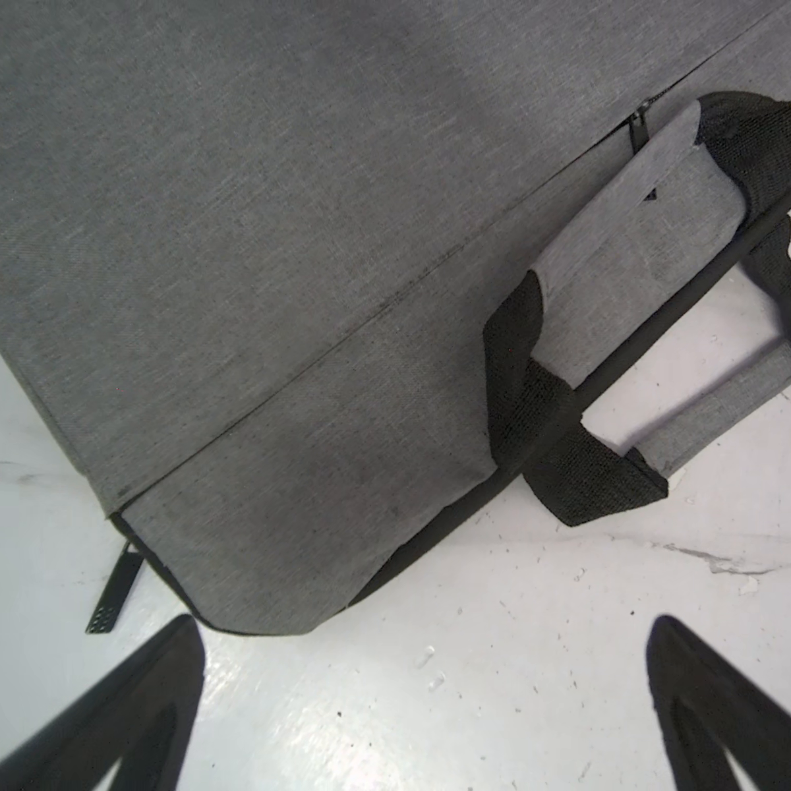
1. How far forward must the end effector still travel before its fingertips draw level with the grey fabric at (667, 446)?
10.4 cm
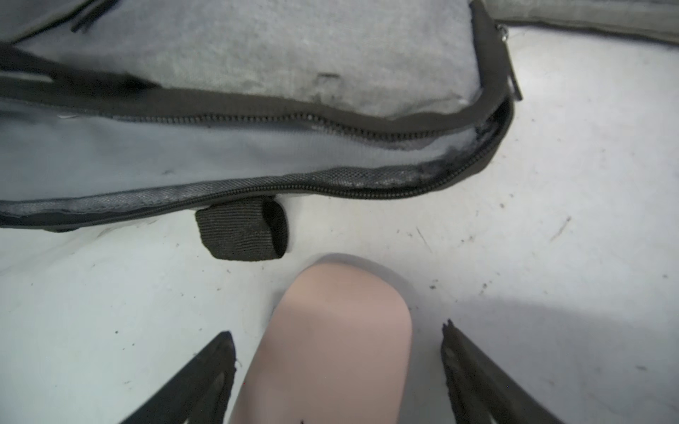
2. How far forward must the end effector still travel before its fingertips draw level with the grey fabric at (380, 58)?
3.6 cm
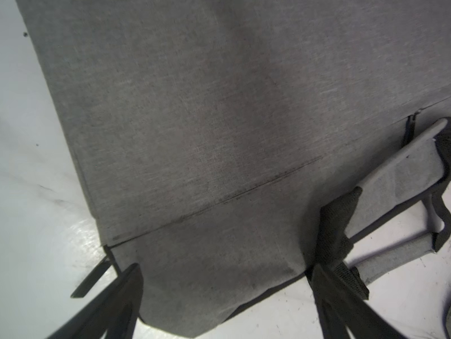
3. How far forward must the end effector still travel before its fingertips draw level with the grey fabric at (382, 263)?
5.9 cm
